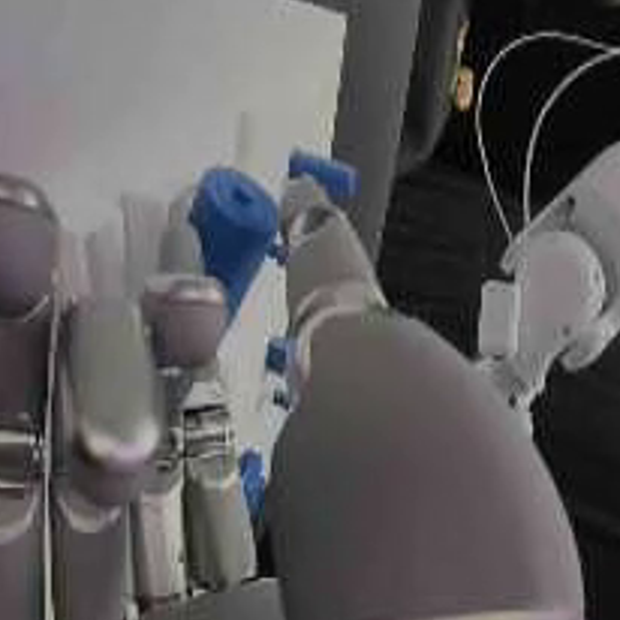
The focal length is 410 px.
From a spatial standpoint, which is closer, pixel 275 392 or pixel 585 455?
pixel 275 392

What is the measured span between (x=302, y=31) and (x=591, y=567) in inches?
46.78

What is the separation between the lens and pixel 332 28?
0.275m

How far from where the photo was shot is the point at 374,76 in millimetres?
428

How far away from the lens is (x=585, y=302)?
12.30 inches

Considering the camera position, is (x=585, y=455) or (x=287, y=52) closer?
(x=287, y=52)

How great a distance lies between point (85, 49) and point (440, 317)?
1.551m

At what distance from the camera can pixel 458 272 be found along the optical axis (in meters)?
1.791

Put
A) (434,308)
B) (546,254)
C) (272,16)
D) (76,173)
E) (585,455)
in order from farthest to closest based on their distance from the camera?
(434,308) → (585,455) → (546,254) → (272,16) → (76,173)

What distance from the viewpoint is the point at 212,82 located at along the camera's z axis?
0.537 ft

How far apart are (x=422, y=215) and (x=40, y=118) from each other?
222.7cm

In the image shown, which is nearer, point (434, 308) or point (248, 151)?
point (248, 151)

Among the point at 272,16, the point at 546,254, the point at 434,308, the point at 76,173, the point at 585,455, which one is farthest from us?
the point at 434,308

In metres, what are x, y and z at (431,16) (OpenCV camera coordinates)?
(0.433, -0.800, 1.241)

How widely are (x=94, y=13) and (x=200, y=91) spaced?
0.061m

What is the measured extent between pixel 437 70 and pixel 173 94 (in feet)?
4.700

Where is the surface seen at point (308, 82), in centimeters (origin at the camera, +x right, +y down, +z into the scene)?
(0.1, -12.1, 25.6)

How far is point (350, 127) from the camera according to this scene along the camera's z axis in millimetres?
388

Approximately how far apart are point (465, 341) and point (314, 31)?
133.8 cm

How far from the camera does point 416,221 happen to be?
2.121 meters

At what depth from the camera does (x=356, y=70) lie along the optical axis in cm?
36.0

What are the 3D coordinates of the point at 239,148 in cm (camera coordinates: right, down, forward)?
(-3.4, -6.6, 19.8)

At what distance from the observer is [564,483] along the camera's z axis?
1.046 m
